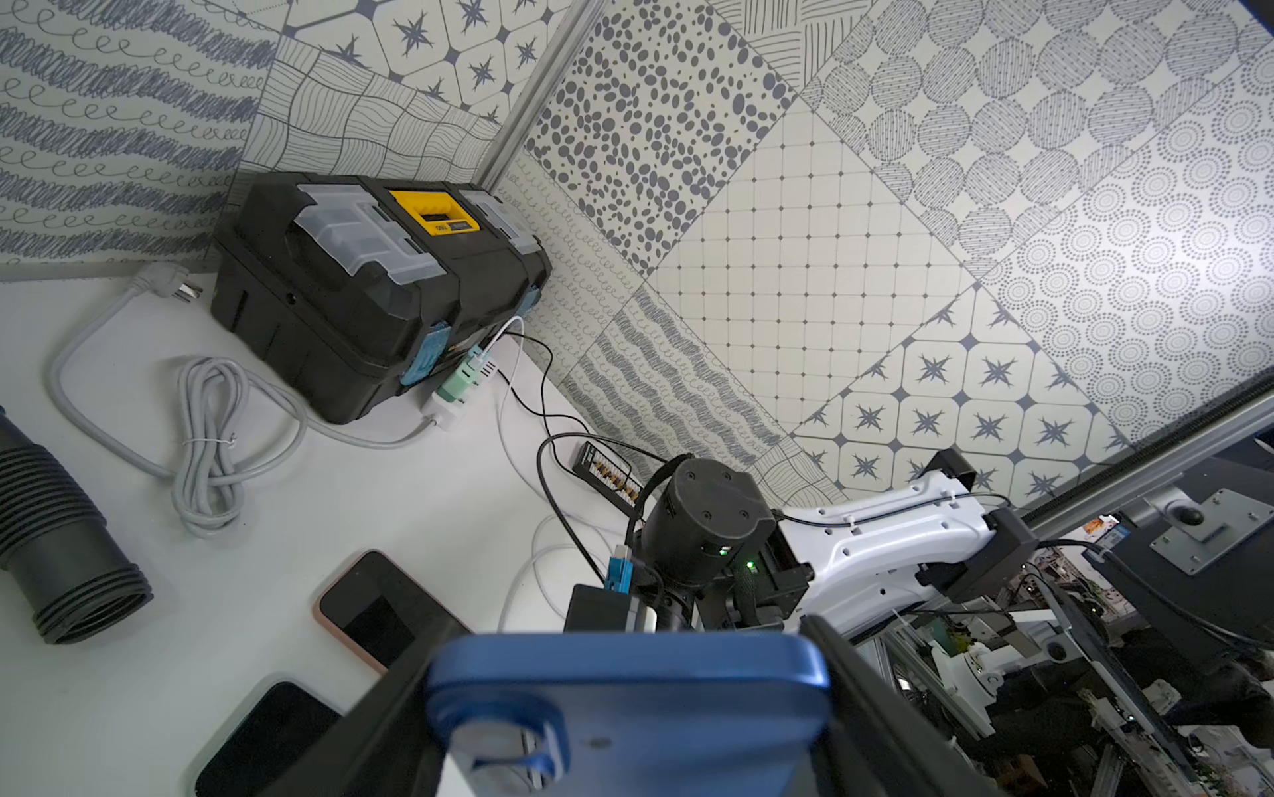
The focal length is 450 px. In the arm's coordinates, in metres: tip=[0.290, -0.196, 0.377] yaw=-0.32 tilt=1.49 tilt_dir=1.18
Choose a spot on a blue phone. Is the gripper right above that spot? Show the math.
Blue phone: at (621, 715)
Spot straight below the gripper: below the picture
Gap right in the picture ~ -0.006 m
Gap up in the picture ~ -0.017 m (measured in the arm's xy plane; from this camera angle, the point appears above the landing spot)
Picture right, in the arm's axes = (cos(yaw), sin(yaw)) = (cos(-0.32), sin(-0.32)) = (0.949, -0.315)
Picture up, in the arm's axes = (-sin(yaw), cos(yaw)) = (0.315, 0.949)
Move = gap right * picture right + gap up * picture up = -0.006 * (0.949, -0.315) + (-0.017) * (0.315, 0.949) = (-0.011, -0.014) m
Target = tip + move = (0.290, -0.196) + (-0.011, -0.014) = (0.279, -0.210) m
Length of the move = sqrt((-0.011)**2 + (-0.014)**2) = 0.018 m
Lined up (within 0.02 m)? 0.018 < 0.02, so yes
